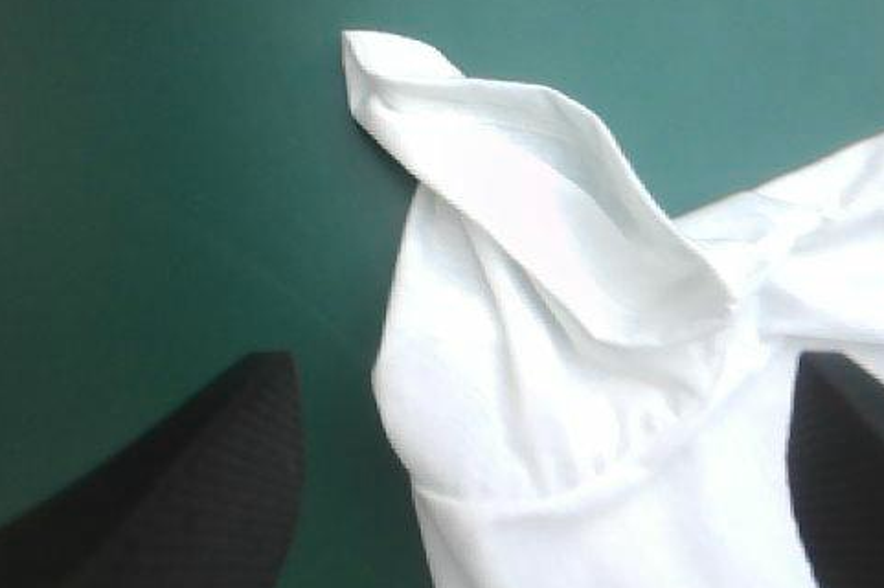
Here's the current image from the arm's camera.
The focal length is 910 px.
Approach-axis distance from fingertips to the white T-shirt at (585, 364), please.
153 mm
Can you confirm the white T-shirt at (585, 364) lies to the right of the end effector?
yep
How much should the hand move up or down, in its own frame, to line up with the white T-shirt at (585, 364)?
90 mm down
